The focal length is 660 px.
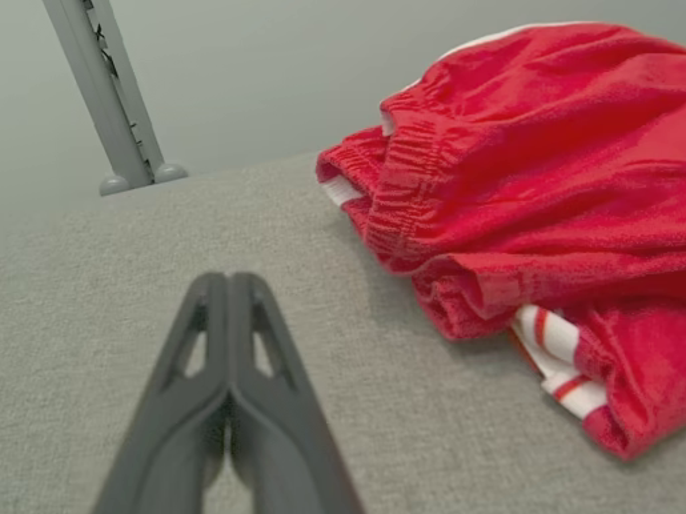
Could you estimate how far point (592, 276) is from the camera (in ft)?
0.723

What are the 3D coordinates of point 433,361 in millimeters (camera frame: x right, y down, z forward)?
(32, 38, 249)

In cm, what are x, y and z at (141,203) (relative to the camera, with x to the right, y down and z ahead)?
(-13.1, -3.6, 41.6)

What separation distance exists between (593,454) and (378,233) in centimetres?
9.7

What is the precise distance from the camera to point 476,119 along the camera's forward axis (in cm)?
25.5

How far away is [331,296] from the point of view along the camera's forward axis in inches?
11.41

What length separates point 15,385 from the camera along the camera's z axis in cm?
27.0

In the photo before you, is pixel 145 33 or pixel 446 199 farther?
pixel 145 33

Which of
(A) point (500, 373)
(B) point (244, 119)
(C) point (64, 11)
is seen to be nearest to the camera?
(A) point (500, 373)

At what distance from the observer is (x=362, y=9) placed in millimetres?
681

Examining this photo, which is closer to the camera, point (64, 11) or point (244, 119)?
point (64, 11)

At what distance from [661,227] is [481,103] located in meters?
0.079

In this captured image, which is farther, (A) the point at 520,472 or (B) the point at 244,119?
(B) the point at 244,119

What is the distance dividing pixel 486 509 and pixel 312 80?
58.8 cm

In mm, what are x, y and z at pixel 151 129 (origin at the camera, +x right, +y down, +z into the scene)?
(-221, -148, 737)

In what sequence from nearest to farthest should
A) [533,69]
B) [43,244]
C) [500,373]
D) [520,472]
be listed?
[520,472] < [500,373] < [533,69] < [43,244]

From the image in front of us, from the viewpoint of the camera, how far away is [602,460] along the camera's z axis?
21.0 centimetres

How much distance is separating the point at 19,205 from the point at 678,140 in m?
0.739

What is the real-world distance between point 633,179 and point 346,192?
0.127 m

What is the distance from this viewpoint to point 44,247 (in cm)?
38.2

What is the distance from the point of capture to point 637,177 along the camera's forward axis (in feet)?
0.747

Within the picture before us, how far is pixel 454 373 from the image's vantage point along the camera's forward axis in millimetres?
243
